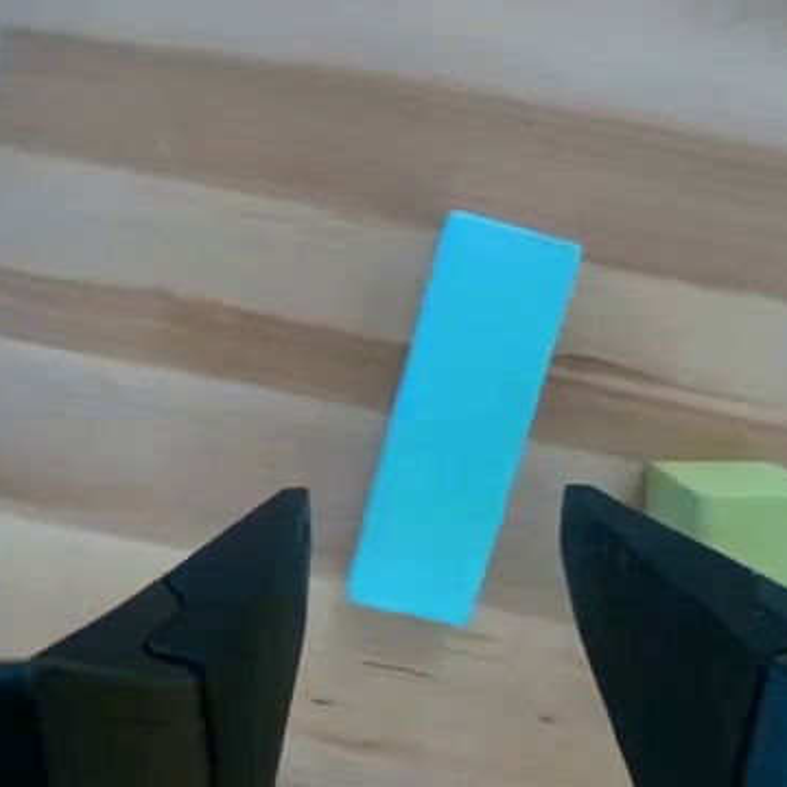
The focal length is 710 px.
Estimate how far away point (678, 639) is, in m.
0.071
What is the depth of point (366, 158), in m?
0.169
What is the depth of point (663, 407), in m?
0.176
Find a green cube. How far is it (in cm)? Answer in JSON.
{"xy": [739, 525], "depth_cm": 14.7}
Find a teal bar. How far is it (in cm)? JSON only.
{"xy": [462, 447], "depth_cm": 15.9}
